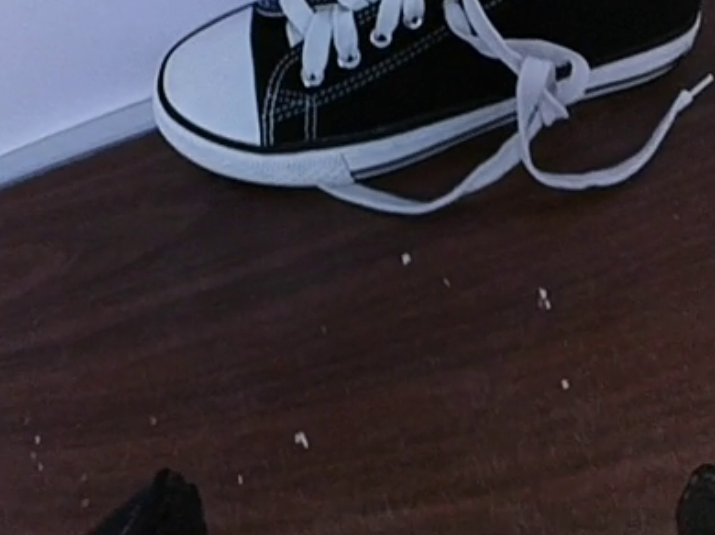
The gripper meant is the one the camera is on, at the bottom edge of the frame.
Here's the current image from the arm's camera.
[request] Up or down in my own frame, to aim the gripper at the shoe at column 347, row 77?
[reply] up
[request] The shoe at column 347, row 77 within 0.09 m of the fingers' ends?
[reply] no
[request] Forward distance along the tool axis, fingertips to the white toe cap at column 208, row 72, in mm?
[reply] 187
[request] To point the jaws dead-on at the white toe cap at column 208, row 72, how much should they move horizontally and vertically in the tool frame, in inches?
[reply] left 3.8 / up 1.1
